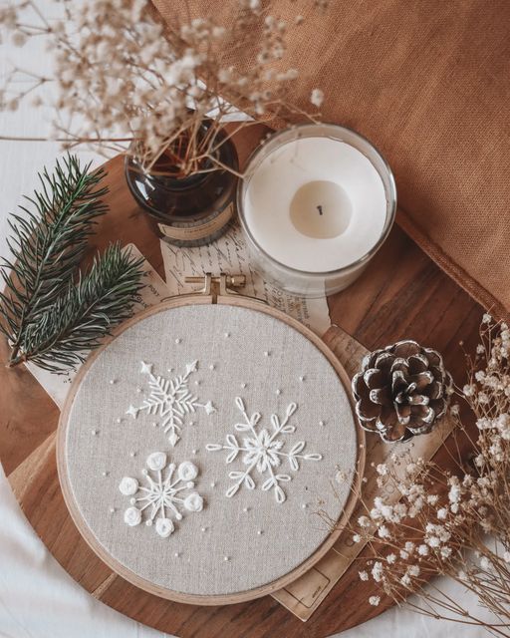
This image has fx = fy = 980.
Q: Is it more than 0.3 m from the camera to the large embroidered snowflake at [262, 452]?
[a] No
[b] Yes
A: [b]
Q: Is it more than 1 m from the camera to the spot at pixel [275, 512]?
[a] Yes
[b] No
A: [b]
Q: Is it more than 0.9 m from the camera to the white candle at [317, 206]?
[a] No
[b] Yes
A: [a]
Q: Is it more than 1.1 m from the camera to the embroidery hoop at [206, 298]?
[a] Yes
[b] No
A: [b]
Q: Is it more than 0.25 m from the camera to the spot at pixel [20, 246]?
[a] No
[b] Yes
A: [b]
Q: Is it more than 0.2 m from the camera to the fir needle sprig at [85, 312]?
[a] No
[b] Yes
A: [b]
